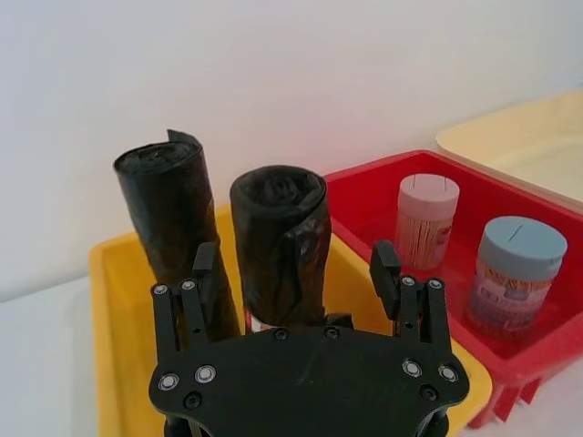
Input: Is the blue-lidded jar @ 515,273 farther from the camera than the pink-lidded jar @ 426,218, or is it the other way around?
Output: the pink-lidded jar
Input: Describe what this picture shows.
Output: A black gripper is in front of two bins by a pale wall, one holding two rolls and the other holding two lidded containers.
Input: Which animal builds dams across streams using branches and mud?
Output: The beaver builds dams from branches and mud.
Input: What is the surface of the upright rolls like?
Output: The rolls have a wrinkled, slightly shiny surface.
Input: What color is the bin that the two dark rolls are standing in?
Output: That bin is yellow.
